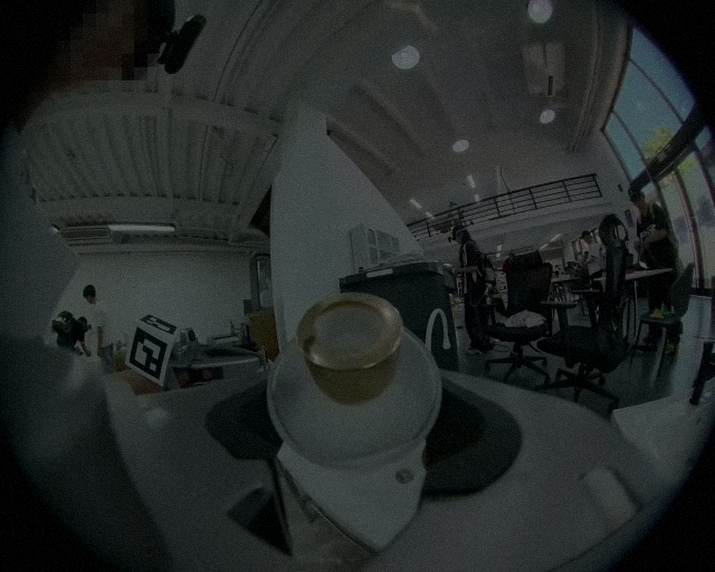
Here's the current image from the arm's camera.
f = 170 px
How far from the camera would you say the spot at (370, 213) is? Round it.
From the lens, the spot at (370, 213) is about 236 centimetres away.
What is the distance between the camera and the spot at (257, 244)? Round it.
The spot at (257, 244) has a depth from the camera of 290 centimetres.
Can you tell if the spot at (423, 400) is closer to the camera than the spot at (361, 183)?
Yes.
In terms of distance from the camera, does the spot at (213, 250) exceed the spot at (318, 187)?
Yes.
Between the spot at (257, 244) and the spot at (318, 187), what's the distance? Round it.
The straight-line distance between the spot at (257, 244) and the spot at (318, 187) is 275 centimetres.
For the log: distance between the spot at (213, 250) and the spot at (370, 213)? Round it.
A string stretched from the spot at (213, 250) to the spot at (370, 213) would measure 290 centimetres.
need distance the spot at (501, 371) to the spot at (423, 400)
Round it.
The spot at (501, 371) and the spot at (423, 400) sit about 163 centimetres from each other.
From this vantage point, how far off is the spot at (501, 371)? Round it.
The depth of the spot at (501, 371) is 104 centimetres.
